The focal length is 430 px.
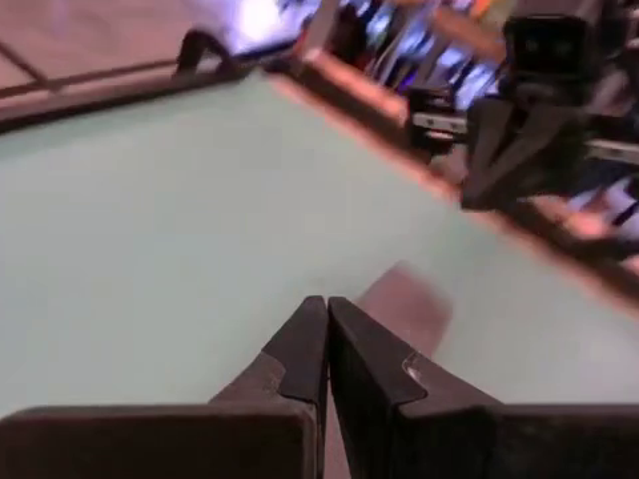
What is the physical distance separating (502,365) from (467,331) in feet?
0.136

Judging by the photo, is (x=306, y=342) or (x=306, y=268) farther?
(x=306, y=268)

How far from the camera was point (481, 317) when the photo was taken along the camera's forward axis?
0.454 m

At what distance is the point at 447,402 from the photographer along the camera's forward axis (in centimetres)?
5.9

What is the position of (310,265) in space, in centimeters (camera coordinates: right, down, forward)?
(-0.9, 2.5, 41.9)

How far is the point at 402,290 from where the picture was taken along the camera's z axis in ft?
1.444

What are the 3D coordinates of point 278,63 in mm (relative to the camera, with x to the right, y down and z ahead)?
(-72, -309, 753)

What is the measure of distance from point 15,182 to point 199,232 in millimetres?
163

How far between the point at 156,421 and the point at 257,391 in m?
0.028

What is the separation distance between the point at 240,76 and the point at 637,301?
0.630 meters

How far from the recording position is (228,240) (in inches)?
15.78

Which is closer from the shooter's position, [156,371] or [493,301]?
[156,371]

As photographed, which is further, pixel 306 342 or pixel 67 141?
pixel 67 141

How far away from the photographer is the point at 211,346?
31.5cm

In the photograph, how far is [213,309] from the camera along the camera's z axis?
0.340m

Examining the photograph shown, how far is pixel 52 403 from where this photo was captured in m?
0.243

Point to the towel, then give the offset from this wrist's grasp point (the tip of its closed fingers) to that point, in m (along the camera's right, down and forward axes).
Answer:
[402,296], offset (0.080, 0.036, 0.323)

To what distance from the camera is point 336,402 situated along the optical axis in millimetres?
94
